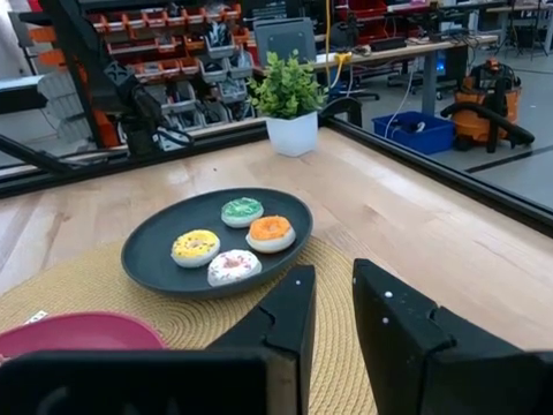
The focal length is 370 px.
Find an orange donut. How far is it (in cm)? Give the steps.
Pixel: (271, 226)
Opposite edges: (250, 227), (290, 227)
Size in the image = 290 - 250 = 40 px
Real size: about 4.2 cm
Distance = focal length * real size / size in the image = 370 * 4.2 / 40 = 38.9 cm
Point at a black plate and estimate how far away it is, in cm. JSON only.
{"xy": [195, 213], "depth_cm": 44.8}
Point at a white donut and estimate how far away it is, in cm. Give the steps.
Pixel: (235, 265)
Opposite edges: (208, 273), (256, 259)
Size in the image = sqrt((256 - 208)^2 + (273 - 259)^2) = 50 px
Real size: about 4.5 cm
Distance = focal length * real size / size in the image = 370 * 4.5 / 50 = 33.3 cm
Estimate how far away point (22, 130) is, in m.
3.351
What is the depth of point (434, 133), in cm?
262.7
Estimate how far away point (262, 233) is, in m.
0.377
